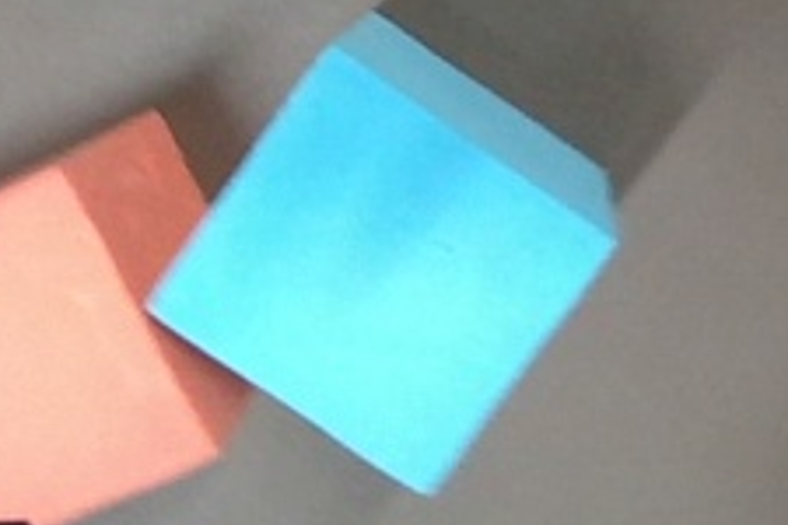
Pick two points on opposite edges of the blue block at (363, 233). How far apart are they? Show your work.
Actual size ≈ 6.2 cm
Edges: (249, 154), (536, 355)
Size in the image = √((536 − 249)² + (355 − 154)²) = 350 px
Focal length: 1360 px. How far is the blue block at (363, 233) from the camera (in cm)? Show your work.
Distance = focal length × actual size ÷ size in the image = 1360 × 6.2 ÷ 350 = 24.1 cm
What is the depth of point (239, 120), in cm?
29.7
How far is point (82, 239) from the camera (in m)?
0.242
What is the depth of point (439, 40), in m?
0.293
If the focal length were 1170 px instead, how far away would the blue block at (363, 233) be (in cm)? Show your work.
Distance = focal length × actual size ÷ size in the image = 1170 × 6.2 ÷ 350 = 20.7 cm
